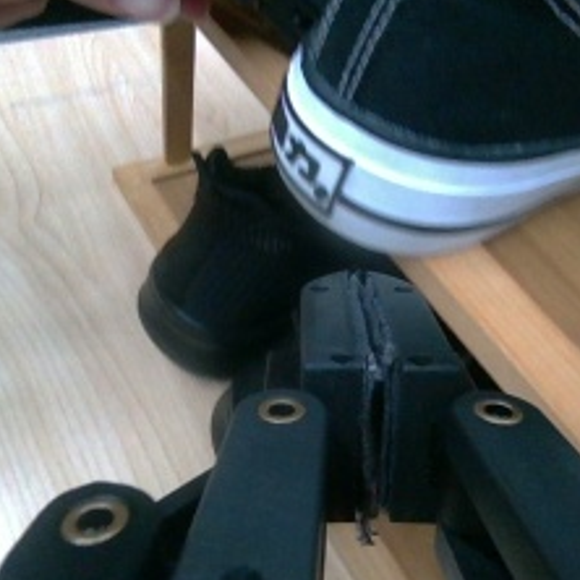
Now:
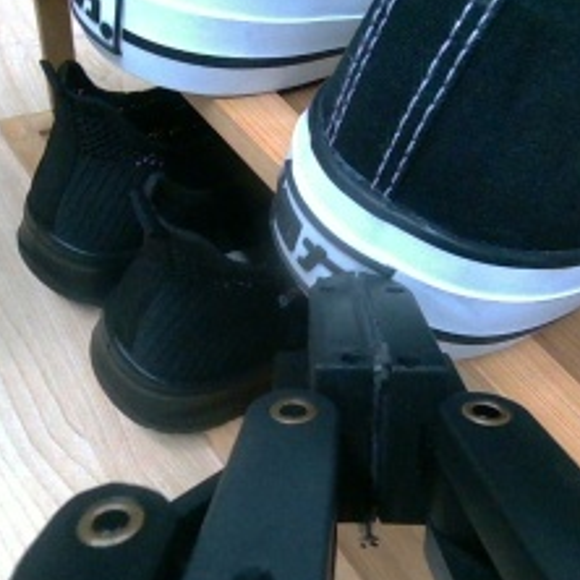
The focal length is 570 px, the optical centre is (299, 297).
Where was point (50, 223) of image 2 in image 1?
[180, 300]
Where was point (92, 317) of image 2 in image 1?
[208, 385]
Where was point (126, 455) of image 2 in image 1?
hidden
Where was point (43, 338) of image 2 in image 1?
[161, 407]
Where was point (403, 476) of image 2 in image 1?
on the gripper
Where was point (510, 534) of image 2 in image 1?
on the gripper
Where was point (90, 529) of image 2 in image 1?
on the gripper
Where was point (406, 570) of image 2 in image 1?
out of view
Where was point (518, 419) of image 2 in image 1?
on the gripper
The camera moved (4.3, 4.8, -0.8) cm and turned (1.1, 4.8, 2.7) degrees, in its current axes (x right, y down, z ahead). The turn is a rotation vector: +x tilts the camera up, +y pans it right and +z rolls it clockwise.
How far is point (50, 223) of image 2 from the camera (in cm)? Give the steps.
Same point in image 1: (180, 300)
Lens distortion: small
Without the rotation = (180, 300) rotated by (-1.1, -4.8, -2.7) degrees = (130, 318)
Parallax in y = 318 - 223 = 95 px
Pixels from centre = 318 - 297 = 21 px
Depth = (focal length * move down - pixels from centre * move ahead) / parallax = (570 * 4.8 - 21 * (-0.8)) / 95 = (2736 - (-16.8)) / 95 = 2752.8 / 95 = 29.0 cm
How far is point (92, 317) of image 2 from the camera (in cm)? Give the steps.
Same point in image 1: (208, 385)
Lens distortion: small
Without the rotation = (208, 385) rotated by (-1.1, -4.8, -2.7) degrees = (163, 403)
Parallax in y = 403 - 317 = 86 px
Pixels from centre = 403 - 297 = 106 px
Depth = (focal length * move down - pixels from centre * move ahead) / parallax = (570 * 4.8 - 106 * (-0.8)) / 86 = (2736 - (-84.8)) / 86 = 2820.8 / 86 = 32.8 cm
